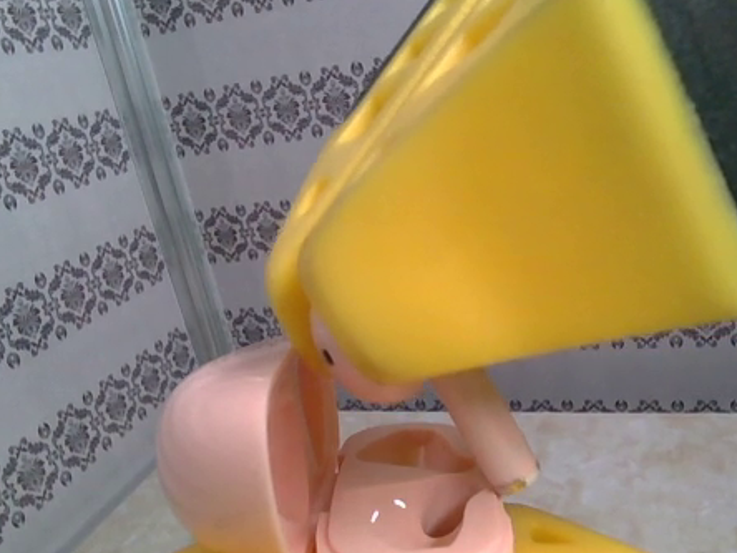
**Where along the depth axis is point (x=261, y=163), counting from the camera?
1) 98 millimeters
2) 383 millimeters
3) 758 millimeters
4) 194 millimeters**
3)

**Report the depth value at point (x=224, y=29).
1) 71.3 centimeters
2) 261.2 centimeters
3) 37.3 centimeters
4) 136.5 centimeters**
1)

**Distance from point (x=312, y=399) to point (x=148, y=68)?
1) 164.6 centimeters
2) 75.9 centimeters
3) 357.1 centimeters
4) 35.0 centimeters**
2)

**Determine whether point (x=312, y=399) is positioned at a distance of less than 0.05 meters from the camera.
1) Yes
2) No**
2)

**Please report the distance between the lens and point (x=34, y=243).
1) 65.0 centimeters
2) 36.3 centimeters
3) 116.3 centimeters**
1)

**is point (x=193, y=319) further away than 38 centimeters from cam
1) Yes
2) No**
1)

